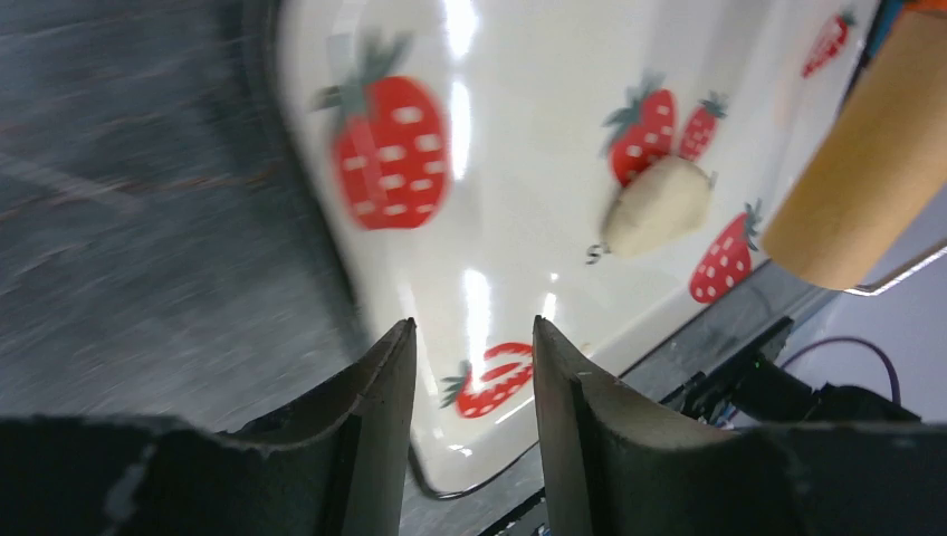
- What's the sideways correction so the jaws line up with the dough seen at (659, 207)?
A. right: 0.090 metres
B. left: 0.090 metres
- A.
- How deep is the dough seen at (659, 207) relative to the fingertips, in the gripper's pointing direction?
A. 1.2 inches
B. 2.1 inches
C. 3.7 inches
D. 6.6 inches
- C.
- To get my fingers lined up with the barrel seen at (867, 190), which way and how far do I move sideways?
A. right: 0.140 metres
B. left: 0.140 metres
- A.
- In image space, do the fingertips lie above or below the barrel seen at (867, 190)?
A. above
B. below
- B.
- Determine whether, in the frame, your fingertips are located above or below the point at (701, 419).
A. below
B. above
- B.
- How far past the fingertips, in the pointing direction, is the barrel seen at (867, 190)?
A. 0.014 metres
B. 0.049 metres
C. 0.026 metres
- B.
